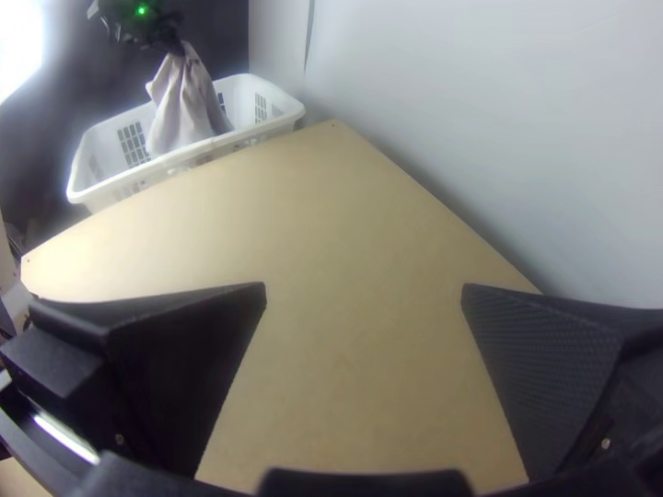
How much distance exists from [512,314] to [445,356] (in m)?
0.33

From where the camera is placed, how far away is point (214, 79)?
4.201 feet

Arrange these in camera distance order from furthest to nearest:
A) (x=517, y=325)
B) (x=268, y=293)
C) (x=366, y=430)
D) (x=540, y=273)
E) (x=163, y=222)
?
(x=540, y=273) → (x=163, y=222) → (x=268, y=293) → (x=366, y=430) → (x=517, y=325)

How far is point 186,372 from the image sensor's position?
0.217 ft

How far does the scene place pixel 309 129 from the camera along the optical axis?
0.64 metres

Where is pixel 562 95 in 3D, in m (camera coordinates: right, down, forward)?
(0.357, -0.232, 0.352)

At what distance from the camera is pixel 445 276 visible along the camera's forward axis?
1.453ft

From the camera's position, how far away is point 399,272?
44.4cm

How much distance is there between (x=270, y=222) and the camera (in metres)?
0.48

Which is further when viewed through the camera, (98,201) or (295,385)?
(98,201)

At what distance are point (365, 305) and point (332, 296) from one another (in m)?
0.04

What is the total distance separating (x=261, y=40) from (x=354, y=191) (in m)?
1.03

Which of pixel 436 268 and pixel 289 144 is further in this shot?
pixel 289 144

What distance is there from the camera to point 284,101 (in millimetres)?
690

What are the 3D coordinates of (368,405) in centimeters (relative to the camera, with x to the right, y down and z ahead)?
(3.8, 18.3, 33.3)

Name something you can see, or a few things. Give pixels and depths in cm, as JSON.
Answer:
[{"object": "pale grey garment", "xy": [183, 106], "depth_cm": 52.3}]

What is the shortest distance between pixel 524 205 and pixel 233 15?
137.8 cm

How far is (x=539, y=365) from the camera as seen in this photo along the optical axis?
0.06 meters
